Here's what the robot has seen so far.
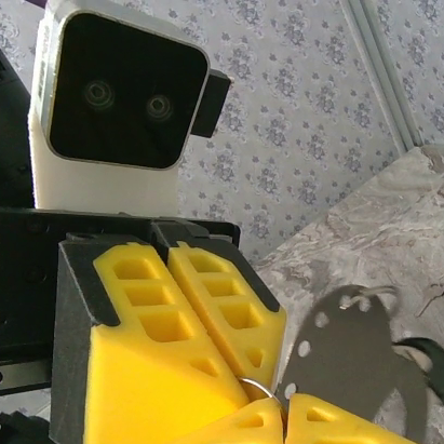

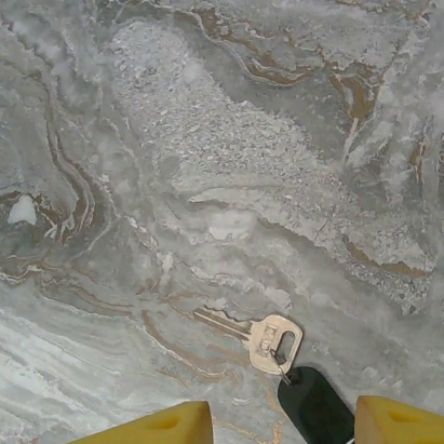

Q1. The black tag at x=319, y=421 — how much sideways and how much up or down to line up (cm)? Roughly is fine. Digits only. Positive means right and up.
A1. [2, -6]

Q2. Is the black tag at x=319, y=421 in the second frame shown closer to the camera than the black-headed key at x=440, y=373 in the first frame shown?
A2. yes

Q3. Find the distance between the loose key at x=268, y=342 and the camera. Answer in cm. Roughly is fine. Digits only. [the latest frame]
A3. 19

